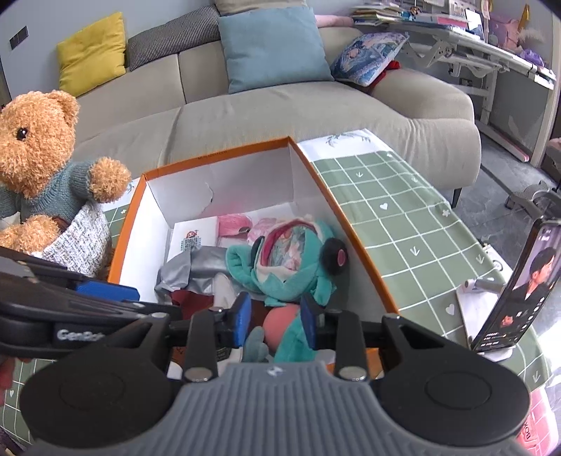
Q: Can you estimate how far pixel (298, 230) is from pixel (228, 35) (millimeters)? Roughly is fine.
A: About 1073 millimetres
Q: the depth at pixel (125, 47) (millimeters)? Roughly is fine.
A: About 912 millimetres
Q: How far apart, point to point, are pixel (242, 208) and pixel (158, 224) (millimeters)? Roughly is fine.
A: About 129 millimetres
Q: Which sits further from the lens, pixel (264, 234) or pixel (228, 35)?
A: Pixel (228, 35)
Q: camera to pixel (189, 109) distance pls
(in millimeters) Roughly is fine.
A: About 864 millimetres
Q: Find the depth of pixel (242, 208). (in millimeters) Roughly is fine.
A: About 396 millimetres
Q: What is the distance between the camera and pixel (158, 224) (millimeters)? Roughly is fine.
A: About 343 millimetres
